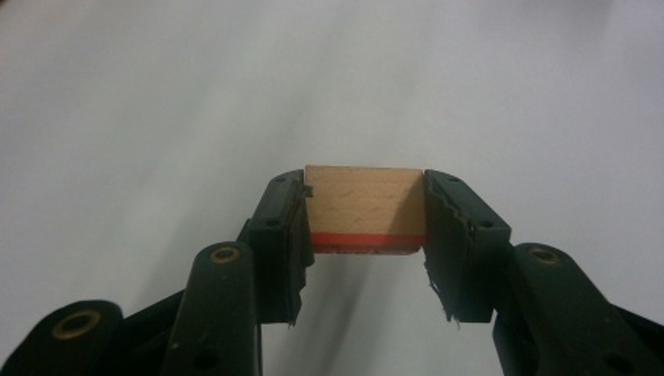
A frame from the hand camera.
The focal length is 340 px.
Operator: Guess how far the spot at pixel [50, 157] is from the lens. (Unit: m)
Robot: I'd say 0.153 m.
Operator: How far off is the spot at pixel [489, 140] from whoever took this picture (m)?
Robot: 0.166 m, roughly.
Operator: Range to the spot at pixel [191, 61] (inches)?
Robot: 6.8 in or so.
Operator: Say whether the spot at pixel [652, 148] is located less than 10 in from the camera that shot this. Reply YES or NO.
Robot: YES
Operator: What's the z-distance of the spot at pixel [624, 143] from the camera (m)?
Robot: 0.169 m.
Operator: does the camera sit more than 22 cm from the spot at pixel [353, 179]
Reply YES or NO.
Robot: NO
